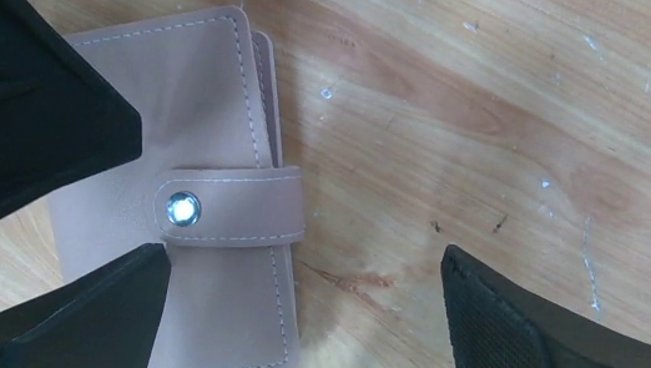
camera to the spot at (126, 8) distance pls
(in inches)
Answer:
6.6 inches
camera to the spot at (336, 281) distance pls
(in inches)
Answer:
6.7 inches
camera to the spot at (126, 182) distance pls
(in inches)
Answer:
6.0 inches
camera to the spot at (460, 334) distance pls
(in inches)
Answer:
5.0 inches
camera to the spot at (279, 117) distance pls
(in inches)
Answer:
6.5 inches
